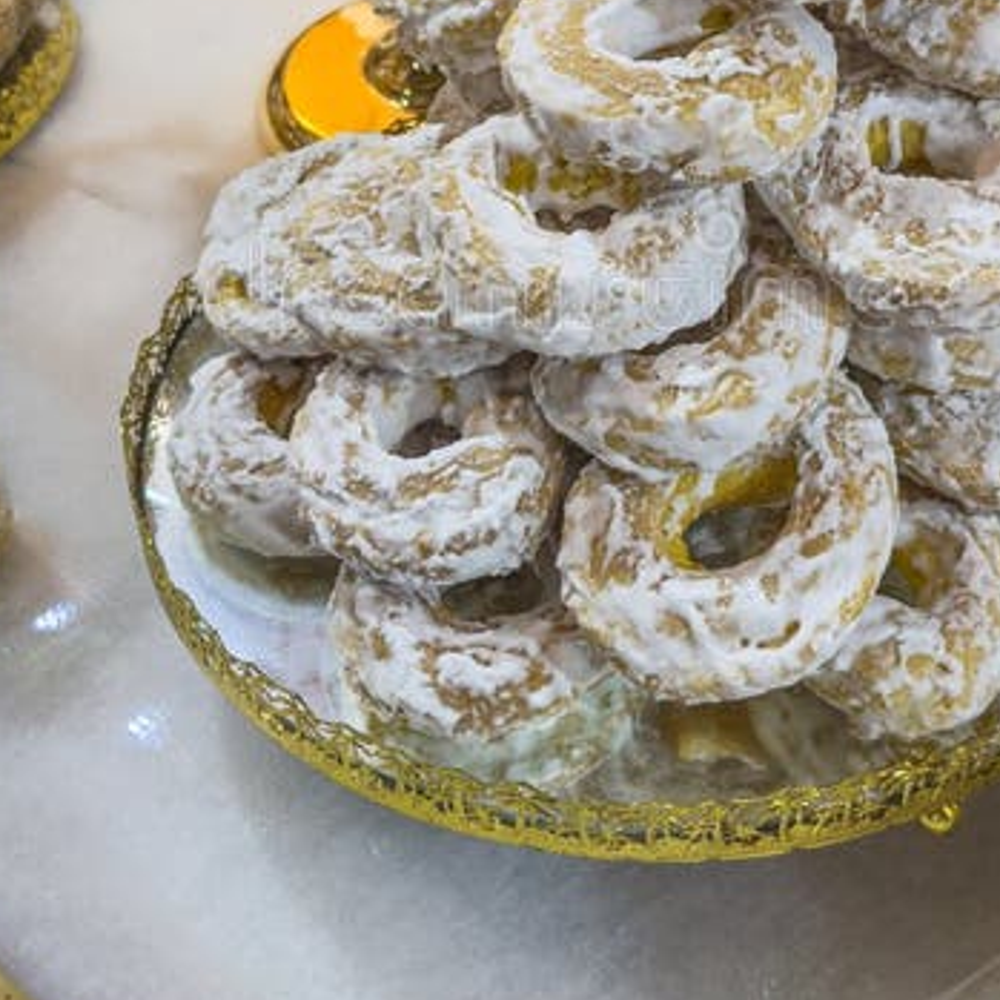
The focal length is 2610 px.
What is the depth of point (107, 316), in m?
1.10
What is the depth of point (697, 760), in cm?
75.1
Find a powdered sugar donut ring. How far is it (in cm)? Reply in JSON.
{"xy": [755, 588], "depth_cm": 69.6}
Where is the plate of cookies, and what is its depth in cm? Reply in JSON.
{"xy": [677, 365], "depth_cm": 71.0}
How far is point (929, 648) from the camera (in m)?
0.73
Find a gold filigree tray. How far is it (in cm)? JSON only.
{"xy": [654, 769], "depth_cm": 74.8}
